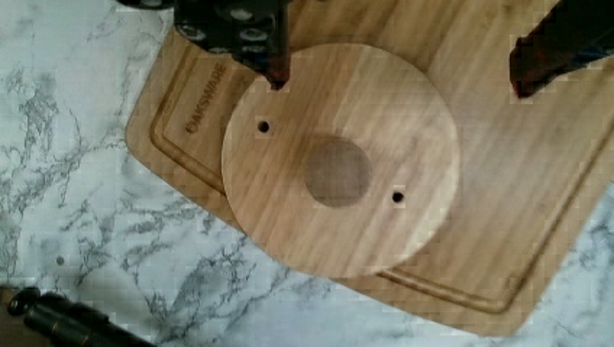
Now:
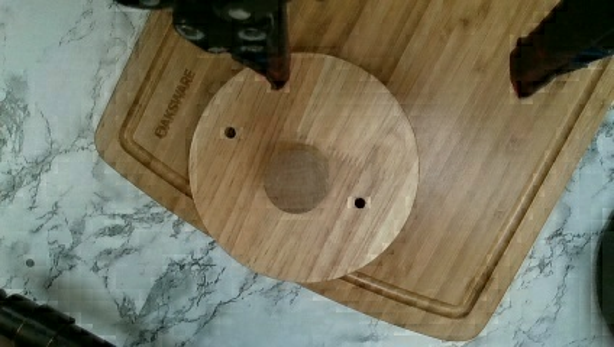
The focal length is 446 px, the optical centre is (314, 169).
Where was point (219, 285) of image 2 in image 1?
[250, 281]
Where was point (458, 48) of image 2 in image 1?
[498, 35]
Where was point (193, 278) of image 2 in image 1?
[223, 274]
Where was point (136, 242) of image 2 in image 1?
[167, 238]
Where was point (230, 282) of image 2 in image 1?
[262, 278]
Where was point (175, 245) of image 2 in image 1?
[206, 241]
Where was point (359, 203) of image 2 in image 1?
[397, 197]
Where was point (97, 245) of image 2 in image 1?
[127, 242]
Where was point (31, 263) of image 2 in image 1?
[61, 261]
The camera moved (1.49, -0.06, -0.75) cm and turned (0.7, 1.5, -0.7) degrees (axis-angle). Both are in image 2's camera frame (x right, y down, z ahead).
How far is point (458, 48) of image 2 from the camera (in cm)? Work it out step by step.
In image 1: (498, 35)
Lens distortion: small
Without the rotation = (498, 35) rotated by (-0.7, -1.5, 0.7) degrees = (485, 44)
Disparity in x = 485 − 458 = 27 px
Pixels from centre = 485 − 314 = 171 px
Depth = (focal length × move right − pixels from centre × move ahead) ÷ disparity = (446 × 1.49 − 171 × (-0.75)) ÷ 27 = (664.54 − (-128.25)) ÷ 27 = 792.79 ÷ 27 = 29.4 cm
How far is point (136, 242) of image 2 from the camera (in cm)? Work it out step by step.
In image 1: (167, 238)
Lens distortion: small
Without the rotation = (167, 238) rotated by (-0.7, -1.5, 0.7) degrees = (153, 242)
Disparity in x = 153 − 136 = 17 px
Pixels from centre = 153 − 314 = -161 px
Depth = (focal length × move right − pixels from centre × move ahead) ÷ disparity = (446 × 1.49 − (-161) × (-0.75)) ÷ 17 = (664.54 − 120.75) ÷ 17 = 543.79 ÷ 17 = 32.0 cm
